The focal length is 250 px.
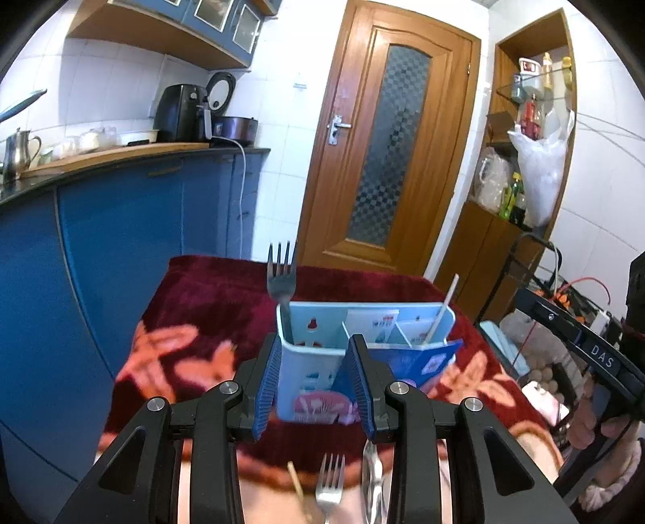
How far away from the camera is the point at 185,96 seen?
719mm

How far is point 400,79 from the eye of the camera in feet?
3.332

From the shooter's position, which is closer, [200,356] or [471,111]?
[200,356]

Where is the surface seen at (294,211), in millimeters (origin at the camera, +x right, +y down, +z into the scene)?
(-138, -399, 1493)

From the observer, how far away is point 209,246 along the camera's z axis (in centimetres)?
102.2

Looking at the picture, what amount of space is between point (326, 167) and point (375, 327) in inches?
49.47

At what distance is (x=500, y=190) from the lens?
3.064 feet

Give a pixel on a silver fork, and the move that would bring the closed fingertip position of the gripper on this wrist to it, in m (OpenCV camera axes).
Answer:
[331,489], offset (0.013, 0.155, 0.030)

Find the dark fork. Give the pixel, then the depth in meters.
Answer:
(281, 282), 0.209 meters

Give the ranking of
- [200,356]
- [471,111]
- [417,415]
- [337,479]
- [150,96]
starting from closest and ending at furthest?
[417,415] → [337,479] → [200,356] → [150,96] → [471,111]

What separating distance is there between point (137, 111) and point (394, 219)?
1531mm

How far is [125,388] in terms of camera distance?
0.201 meters

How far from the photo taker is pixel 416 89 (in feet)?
3.381

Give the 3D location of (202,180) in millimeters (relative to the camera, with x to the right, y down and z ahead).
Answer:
(-428, -354, 809)

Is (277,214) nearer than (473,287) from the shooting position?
No

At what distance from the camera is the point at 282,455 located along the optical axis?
0.606ft

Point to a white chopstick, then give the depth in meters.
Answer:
[443,308], 0.258 meters

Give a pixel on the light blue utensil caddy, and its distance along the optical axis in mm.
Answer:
(310,375), 188 mm

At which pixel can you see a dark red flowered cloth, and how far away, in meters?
(201,306), 0.341 meters

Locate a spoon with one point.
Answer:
(372,472)

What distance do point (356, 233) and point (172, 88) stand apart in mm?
1287

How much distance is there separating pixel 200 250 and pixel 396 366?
0.957m

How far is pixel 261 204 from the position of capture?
1495 mm
